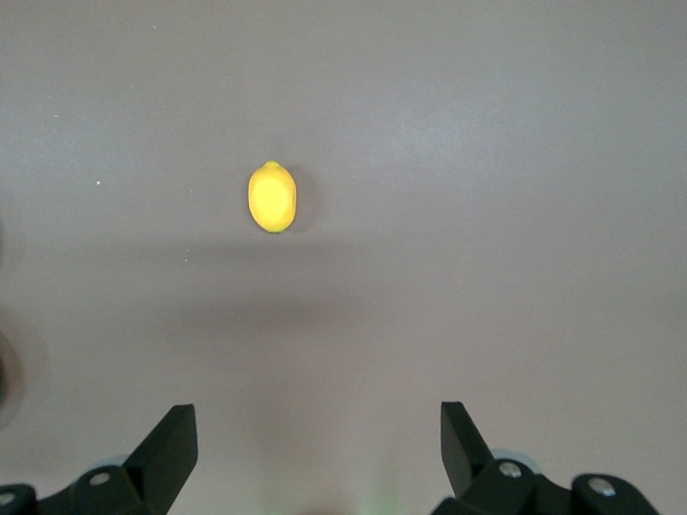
> Which of the surface at x=670, y=412 and the surface at x=610, y=96 is at the front, depth-wise?
surface at x=610, y=96
> Give me the range from the camera to the surface at x=604, y=179. (Unit: mm) Just the number.
551
> Estimate how far from the lens the surface at x=311, y=179 is. (Unit: mm) Just the number.
566
> Tell me how far into the scene the surface at x=639, y=368 sits, measured from the camera. (Unit: mm) Just the number.
600
> How far away from the viewer does the surface at x=44, y=33 sit in mm? Just the number.
541
> i need the depth for the surface at x=354, y=141
(Unit: mm) Just the number.
554
